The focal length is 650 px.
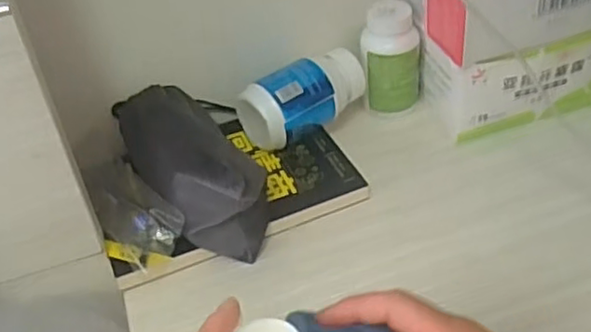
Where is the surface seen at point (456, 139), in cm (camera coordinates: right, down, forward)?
(14.4, -2.4, 57.7)

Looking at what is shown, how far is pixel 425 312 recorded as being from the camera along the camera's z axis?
1.036 ft

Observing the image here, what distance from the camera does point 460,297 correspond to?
455mm

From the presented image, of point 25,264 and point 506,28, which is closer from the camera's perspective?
point 25,264

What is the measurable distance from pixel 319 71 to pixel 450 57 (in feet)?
0.361

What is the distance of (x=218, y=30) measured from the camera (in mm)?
582

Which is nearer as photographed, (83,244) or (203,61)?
(83,244)

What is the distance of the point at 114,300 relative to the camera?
48.2 cm

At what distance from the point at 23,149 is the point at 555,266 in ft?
1.233

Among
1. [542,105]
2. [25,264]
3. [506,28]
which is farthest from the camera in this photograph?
[542,105]

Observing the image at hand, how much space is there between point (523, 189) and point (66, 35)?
0.403 m

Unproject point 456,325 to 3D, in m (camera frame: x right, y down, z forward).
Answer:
(0.077, 0.077, 0.310)

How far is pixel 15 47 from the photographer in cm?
40.0

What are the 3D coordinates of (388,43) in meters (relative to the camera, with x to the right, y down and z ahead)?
(0.082, -0.108, 0.567)

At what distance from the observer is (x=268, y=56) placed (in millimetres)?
590

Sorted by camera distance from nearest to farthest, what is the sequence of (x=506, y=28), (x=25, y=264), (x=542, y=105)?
(x=25, y=264) < (x=506, y=28) < (x=542, y=105)

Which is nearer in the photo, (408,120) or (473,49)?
(473,49)

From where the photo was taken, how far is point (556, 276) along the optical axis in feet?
1.494

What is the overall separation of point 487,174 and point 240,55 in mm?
244

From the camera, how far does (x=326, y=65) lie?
0.570m

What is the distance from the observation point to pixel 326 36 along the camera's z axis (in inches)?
23.13

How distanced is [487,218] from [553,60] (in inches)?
5.74

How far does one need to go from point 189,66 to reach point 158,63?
0.028 m
